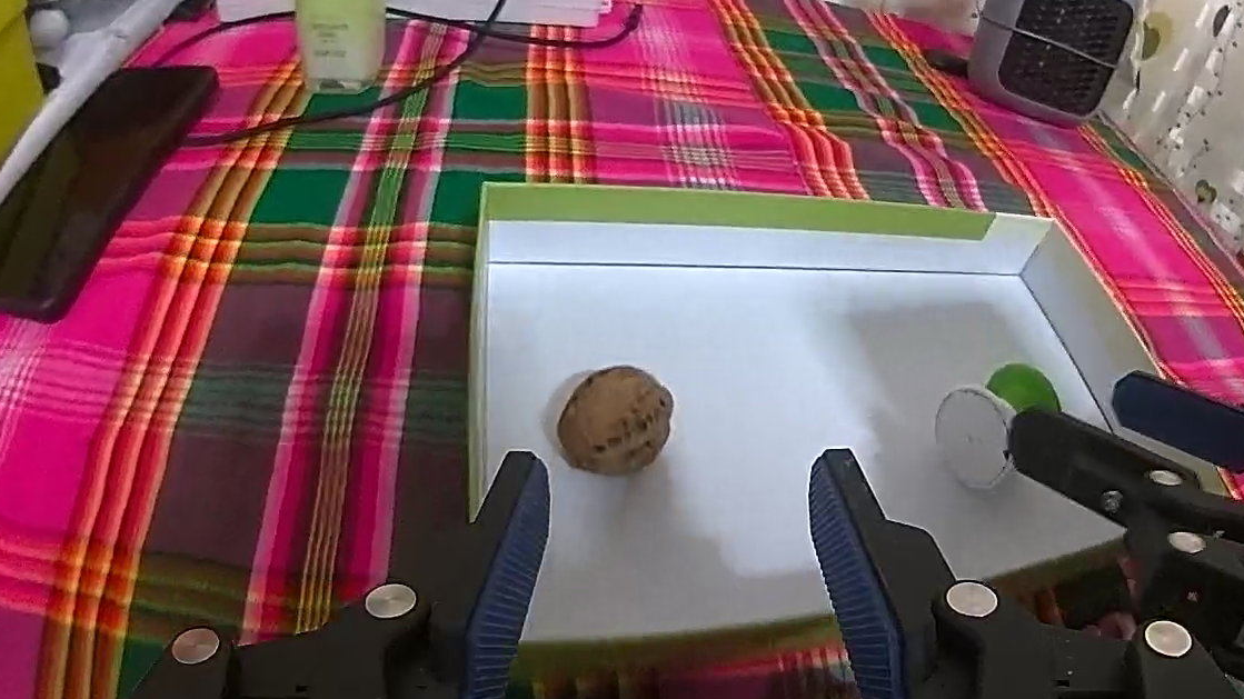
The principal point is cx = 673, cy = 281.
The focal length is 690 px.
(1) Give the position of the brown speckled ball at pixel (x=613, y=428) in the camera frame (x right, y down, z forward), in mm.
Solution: [-16, 34, 171]
